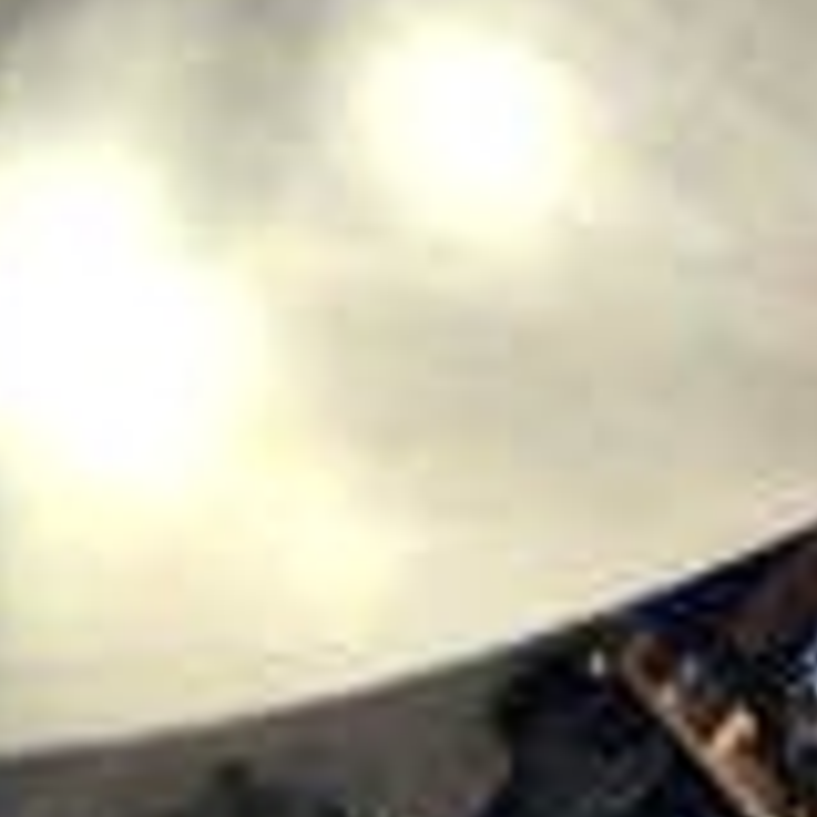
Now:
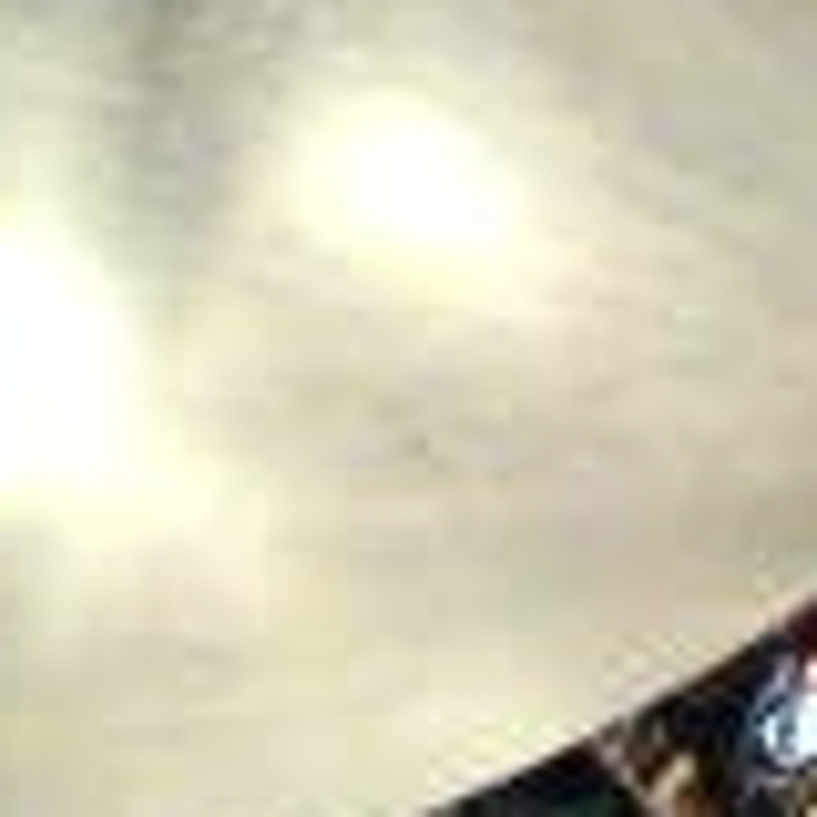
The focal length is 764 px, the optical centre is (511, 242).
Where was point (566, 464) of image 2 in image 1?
[526, 244]
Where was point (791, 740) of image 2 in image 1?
out of view
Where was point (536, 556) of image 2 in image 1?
[501, 356]
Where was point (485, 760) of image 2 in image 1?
[469, 618]
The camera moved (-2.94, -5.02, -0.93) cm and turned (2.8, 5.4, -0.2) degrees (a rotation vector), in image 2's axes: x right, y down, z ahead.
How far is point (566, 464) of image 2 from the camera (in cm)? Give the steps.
Match in image 1: (526, 244)
Lens distortion: small
Corrected for the turn = (526, 244) rotated by (-2.8, -5.4, 0.2) degrees = (454, 281)
Shift in y = 281 - 464 = -183 px
Pixels from centre = 281 - 242 = 39 px
Depth = (focal length * move down - pixels from centre * move ahead) / shift = (764 * (-5.02) - 39 * (-0.93)) / (-183) = (-3835.28 - (-36.27)) / (-183) = -3799.01 / (-183) = 20.8 cm
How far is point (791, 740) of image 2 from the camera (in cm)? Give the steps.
Match in image 1: out of view, so can't triangulate
Depth: about 119.3 cm
